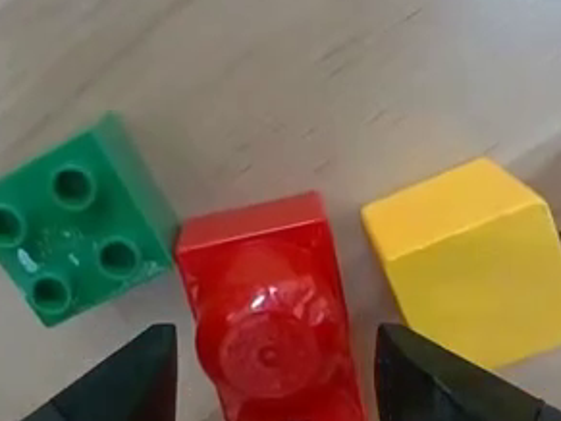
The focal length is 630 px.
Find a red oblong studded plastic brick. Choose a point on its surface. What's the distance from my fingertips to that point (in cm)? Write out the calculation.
Where the fingertips would meet: at (283, 356), depth: about 11.0 cm
Red oblong studded plastic brick: at (268, 358), depth: about 10.9 cm
Ahead = object depth - fingertip depth = 10.9 - 11.0 = -0.1 cm
Right of the fingertips: about -0.3 cm
Down from the fingertips: about 0.0 cm
Straight-line distance = sqrt(ahead^2 + right^2 + down^2) = sqrt((-0.1)^2 + (-0.3)^2 + 0.0^2) = 0.3 cm
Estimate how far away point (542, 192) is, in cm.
13.5
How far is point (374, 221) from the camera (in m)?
0.13
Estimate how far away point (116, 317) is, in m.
0.15
